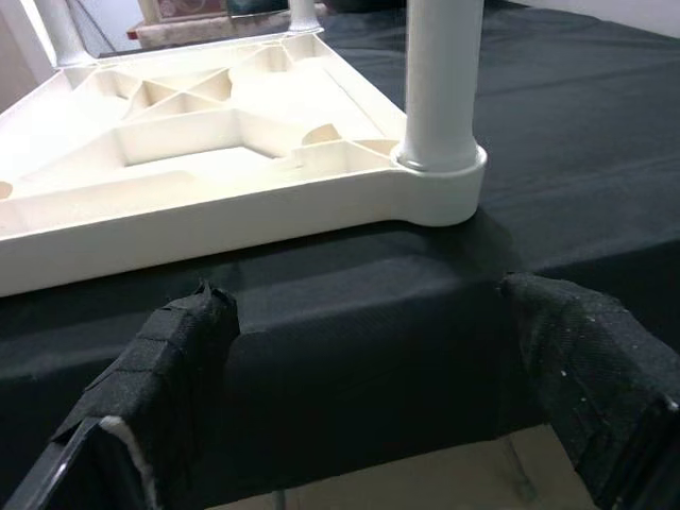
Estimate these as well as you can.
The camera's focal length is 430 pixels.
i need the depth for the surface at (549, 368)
Close to 3.3 inches.
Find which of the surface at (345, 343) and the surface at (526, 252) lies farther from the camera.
I'd go with the surface at (526, 252).
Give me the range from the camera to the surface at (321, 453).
Depth: 8.2 inches.
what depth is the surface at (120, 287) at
Its depth is about 8.9 inches.
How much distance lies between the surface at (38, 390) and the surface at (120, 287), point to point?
I get 2.4 inches.
